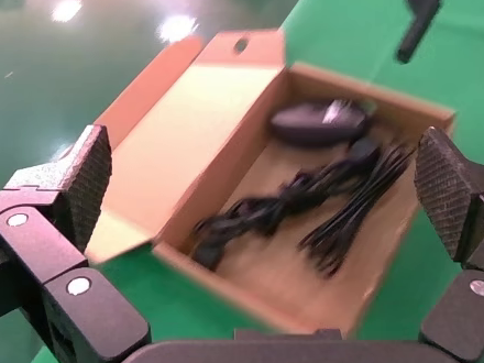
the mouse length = 10.4 cm.
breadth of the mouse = 4.9 cm.
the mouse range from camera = 49.2 cm.
